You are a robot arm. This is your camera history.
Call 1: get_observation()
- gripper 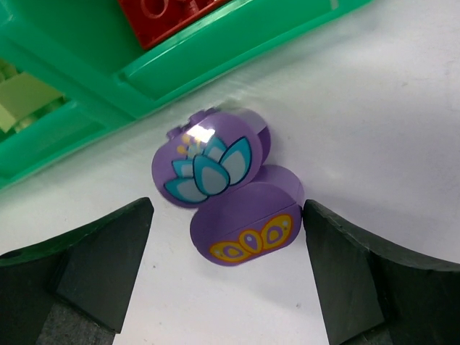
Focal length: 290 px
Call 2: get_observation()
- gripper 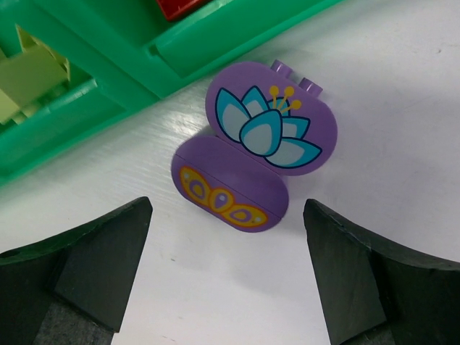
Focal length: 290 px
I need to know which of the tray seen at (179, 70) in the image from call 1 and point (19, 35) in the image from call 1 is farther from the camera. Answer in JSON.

{"estimate": "tray seen at (179, 70) in the image from call 1"}

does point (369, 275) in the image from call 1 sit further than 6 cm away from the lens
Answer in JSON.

{"estimate": true}

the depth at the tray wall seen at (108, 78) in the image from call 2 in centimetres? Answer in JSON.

{"estimate_cm": 11.3}

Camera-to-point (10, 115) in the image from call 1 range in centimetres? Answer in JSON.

{"estimate_cm": 14.9}

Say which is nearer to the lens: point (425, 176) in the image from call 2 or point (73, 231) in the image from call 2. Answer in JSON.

{"estimate": "point (73, 231) in the image from call 2"}

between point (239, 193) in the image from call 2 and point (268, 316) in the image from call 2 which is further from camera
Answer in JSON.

{"estimate": "point (268, 316) in the image from call 2"}

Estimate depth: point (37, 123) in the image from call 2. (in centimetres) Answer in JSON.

{"estimate_cm": 13.4}

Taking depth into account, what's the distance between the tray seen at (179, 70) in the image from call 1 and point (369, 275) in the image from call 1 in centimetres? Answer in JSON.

{"estimate_cm": 10.4}

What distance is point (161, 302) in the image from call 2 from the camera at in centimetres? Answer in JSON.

{"estimate_cm": 22.2}

